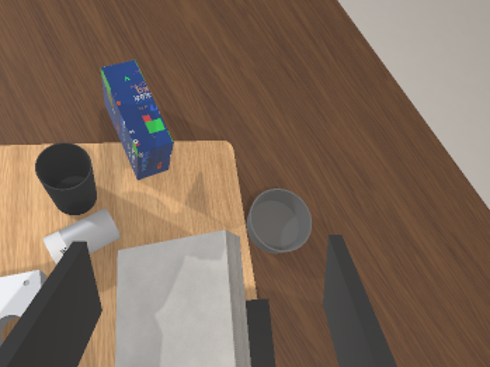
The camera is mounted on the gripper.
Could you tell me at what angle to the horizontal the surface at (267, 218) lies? about 0°
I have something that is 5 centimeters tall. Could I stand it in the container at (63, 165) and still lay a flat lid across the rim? yep
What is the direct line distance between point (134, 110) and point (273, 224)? about 19 centimeters
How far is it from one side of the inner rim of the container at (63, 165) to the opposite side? about 4 centimeters
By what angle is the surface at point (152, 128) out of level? about 0°
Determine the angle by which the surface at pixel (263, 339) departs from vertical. about 90°
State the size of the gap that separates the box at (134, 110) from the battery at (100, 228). about 5 centimeters
